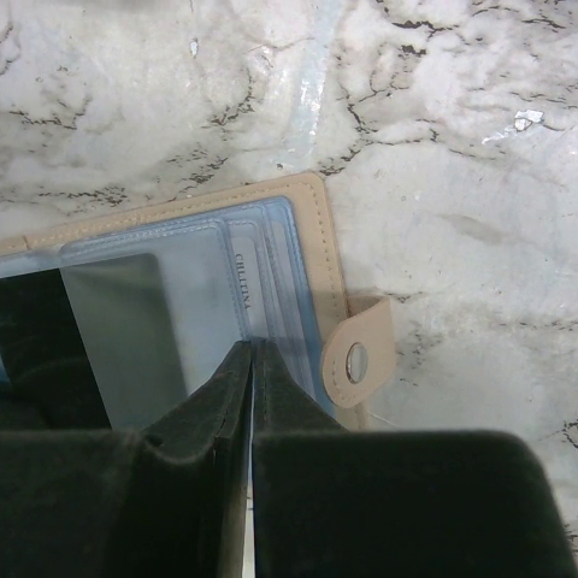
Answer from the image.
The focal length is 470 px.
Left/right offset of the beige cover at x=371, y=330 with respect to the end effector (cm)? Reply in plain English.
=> The left-right offset of the beige cover with respect to the end effector is 3.1 centimetres right.
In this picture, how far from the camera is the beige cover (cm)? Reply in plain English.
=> The beige cover sits 12.3 centimetres from the camera.
